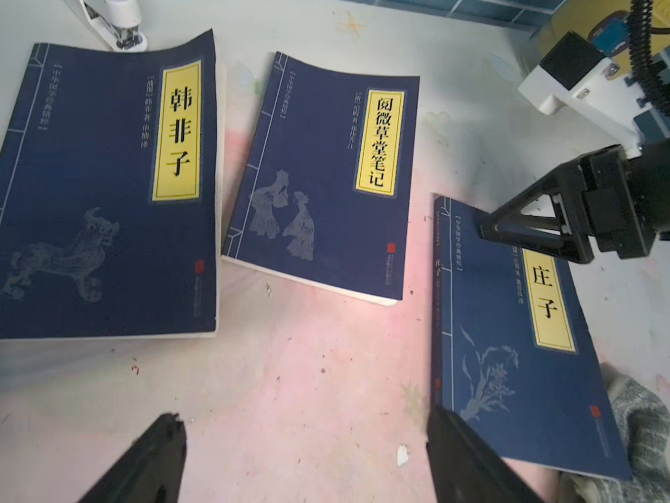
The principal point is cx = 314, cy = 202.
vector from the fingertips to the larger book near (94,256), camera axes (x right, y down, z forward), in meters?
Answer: (-0.120, -0.035, 0.093)
